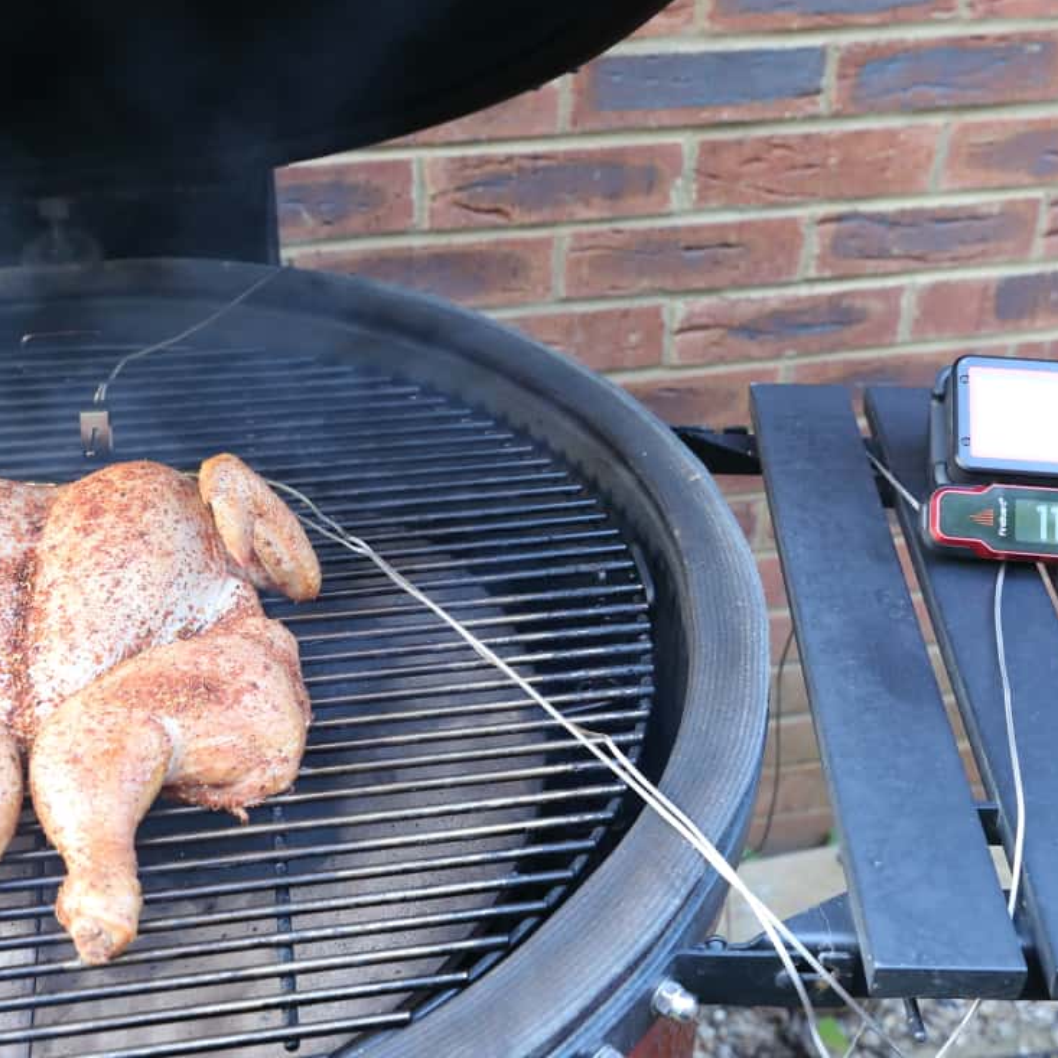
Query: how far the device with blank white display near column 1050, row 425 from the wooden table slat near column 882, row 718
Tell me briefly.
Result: Approximately 0.230 m.
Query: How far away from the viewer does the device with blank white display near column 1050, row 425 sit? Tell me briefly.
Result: Its depth is about 1.018 m.
